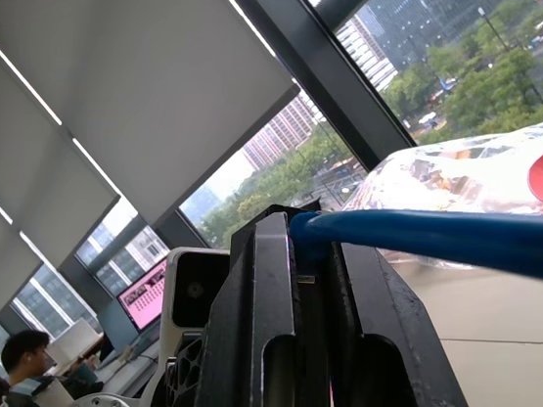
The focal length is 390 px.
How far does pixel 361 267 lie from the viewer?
0.07 m

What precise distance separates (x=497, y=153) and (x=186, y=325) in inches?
18.92

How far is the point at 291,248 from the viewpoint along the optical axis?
0.08 meters

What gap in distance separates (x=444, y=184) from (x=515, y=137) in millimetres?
107

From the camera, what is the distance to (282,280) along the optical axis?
68mm

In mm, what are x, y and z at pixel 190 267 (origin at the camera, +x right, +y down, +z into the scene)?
(-45, 36, 215)

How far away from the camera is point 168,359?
0.20 meters

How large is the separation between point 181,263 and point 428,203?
407 mm

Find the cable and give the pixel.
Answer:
[432, 237]

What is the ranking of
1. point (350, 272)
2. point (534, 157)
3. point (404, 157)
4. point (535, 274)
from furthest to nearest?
1. point (404, 157)
2. point (534, 157)
3. point (350, 272)
4. point (535, 274)

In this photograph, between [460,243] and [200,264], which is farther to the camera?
[200,264]

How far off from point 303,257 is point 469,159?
53.1 centimetres

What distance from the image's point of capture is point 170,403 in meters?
0.18

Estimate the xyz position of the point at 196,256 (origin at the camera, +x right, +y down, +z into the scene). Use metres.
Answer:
(-0.042, 0.030, 0.218)

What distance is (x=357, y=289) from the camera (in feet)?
0.22

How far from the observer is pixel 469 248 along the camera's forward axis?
4.7 cm

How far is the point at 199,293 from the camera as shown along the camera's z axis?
0.700 feet

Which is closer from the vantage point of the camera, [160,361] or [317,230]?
[317,230]
